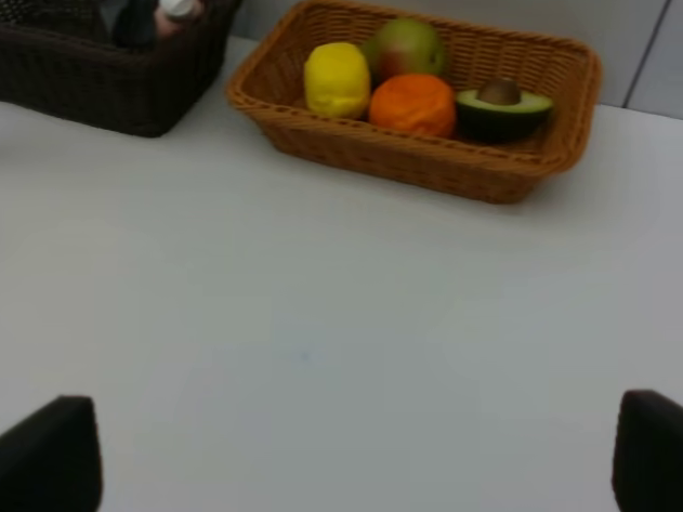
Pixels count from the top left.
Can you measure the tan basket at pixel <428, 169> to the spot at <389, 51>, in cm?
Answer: roughly 12.1 cm
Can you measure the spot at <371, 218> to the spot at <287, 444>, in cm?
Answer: roughly 21.2 cm
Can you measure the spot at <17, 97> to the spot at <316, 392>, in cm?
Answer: roughly 42.8 cm
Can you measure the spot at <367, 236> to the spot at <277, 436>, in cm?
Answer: roughly 18.7 cm
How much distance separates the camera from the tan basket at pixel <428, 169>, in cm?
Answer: roughly 53.4 cm
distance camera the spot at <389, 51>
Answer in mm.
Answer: roughly 578 mm
